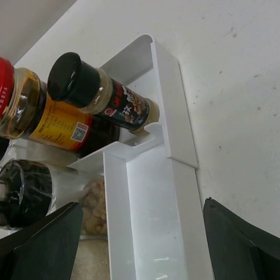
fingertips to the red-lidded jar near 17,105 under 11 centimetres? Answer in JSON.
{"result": false}
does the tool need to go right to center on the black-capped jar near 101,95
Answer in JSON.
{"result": false}
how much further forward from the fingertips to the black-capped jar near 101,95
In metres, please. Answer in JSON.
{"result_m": 0.116}
